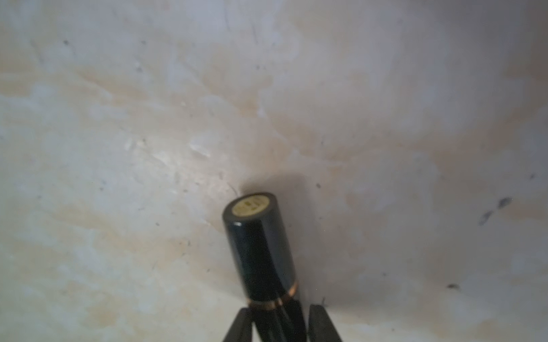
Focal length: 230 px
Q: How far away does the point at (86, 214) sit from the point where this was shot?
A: 9.0 centimetres
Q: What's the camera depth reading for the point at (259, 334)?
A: 8.0 centimetres
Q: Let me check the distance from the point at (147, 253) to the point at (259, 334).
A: 5.4 centimetres
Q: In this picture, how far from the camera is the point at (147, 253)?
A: 9.3 centimetres
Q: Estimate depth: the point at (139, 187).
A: 8.3 centimetres
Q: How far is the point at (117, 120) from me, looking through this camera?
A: 7.5 centimetres
